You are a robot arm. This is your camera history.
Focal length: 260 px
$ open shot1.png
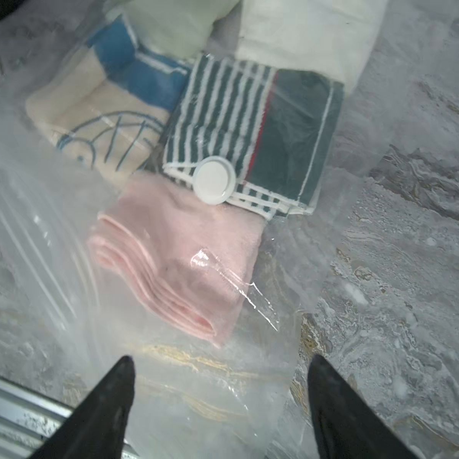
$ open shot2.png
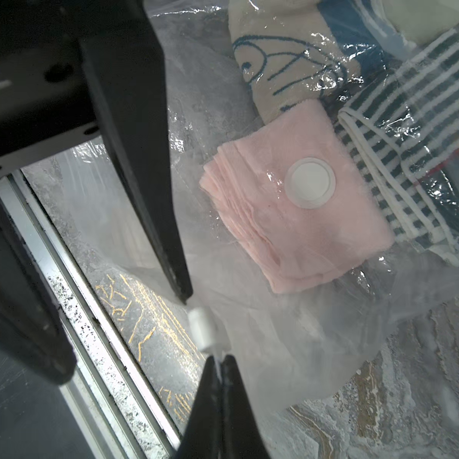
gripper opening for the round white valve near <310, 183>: 6 centimetres
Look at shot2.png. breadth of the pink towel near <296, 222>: 15 centimetres
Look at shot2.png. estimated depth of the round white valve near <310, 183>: 29 centimetres
